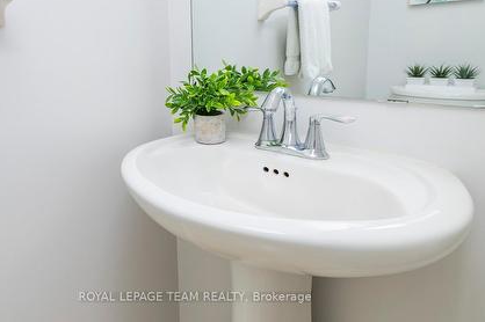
- deeper of the point at x=287, y=242 and the chrome faucet: the chrome faucet
- measured depth of the potted plant near x=217, y=99: 113 centimetres
- the point at x=403, y=118 observed depth: 99 centimetres
- the point at x=381, y=90 camera distance: 102 centimetres
- the point at x=5, y=67 camera range: 104 centimetres
